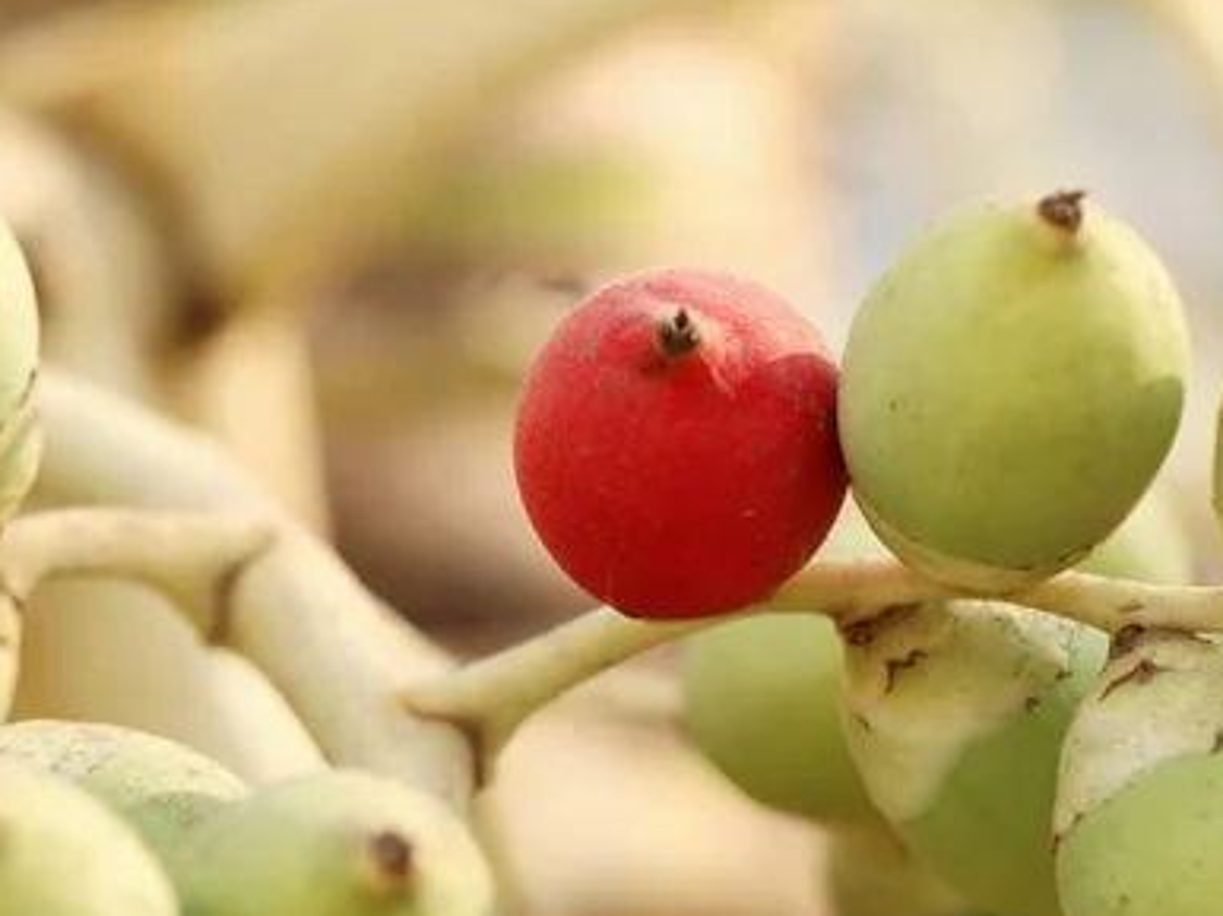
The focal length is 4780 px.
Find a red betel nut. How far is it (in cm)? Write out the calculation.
Position in the image: (682, 445)
Edges: (666, 616), (695, 270)
Span in pixels = √((695 − 666)² + (616 − 270)²) = 347 px
Physical span ≈ 1.7 cm
Depth = focal length × physical span ÷ span in pixels = 4780 × 1.7 ÷ 347 = 23.4 cm
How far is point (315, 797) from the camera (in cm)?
21.8
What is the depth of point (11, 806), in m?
0.209
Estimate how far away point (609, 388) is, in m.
0.237
